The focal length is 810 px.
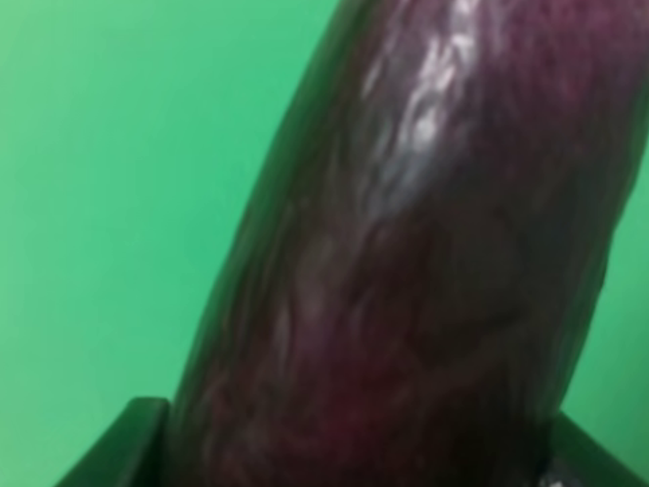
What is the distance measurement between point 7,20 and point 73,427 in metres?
0.160

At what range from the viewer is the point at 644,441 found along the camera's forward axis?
0.288 metres

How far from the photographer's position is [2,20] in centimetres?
31.5

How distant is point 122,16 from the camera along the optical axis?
0.309 m

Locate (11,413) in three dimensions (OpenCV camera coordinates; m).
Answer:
(-0.121, 0.066, 0.312)

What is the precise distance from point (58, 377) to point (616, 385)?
20.5 cm

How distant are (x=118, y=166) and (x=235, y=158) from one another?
4.6 cm

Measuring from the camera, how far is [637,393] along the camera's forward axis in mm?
289

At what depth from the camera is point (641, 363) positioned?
289mm

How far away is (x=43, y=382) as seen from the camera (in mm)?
311

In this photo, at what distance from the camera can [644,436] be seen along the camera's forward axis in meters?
0.288

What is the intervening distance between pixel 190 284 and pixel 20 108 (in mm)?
97

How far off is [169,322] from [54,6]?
0.430 ft

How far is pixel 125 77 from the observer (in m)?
0.309

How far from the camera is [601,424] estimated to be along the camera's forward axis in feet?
0.952

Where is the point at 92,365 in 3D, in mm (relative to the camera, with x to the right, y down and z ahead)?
(-89, 47, 310)

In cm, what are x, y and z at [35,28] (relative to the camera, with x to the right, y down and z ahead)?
(-11.3, -8.4, 31.3)

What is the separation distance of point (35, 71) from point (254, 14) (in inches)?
3.51
